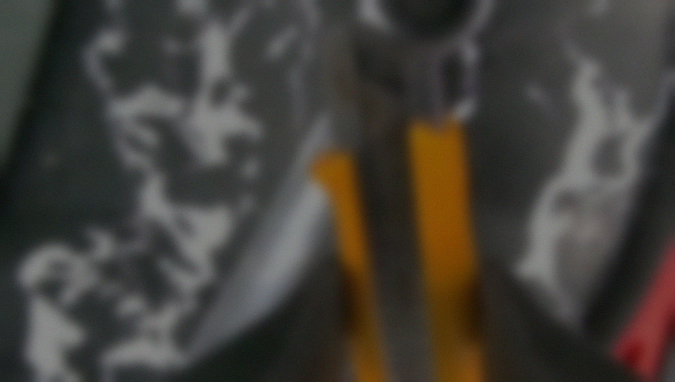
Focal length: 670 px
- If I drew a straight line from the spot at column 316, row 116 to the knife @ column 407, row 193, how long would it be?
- Straight line: 6.0 centimeters.
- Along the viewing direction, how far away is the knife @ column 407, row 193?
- Roughly 13.0 centimeters.
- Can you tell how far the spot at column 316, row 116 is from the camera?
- Maybe 18.3 centimeters.
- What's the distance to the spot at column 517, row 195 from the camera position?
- Estimated at 17.8 centimeters.
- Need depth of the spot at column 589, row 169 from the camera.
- Estimated at 17.2 centimeters.
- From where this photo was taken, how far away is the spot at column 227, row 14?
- 18.0 centimeters, roughly.
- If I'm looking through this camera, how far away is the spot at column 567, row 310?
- The spot at column 567, row 310 sits about 18.7 centimeters away.
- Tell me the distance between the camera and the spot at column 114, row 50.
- 19.0 centimeters from the camera.
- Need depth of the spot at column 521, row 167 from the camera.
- About 17.5 centimeters from the camera.
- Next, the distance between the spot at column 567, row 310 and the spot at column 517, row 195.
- Roughly 3.9 centimeters in a straight line.
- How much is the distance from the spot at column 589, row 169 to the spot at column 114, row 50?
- Looks like 13.3 centimeters.
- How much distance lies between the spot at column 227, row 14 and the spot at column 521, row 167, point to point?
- I get 8.8 centimeters.
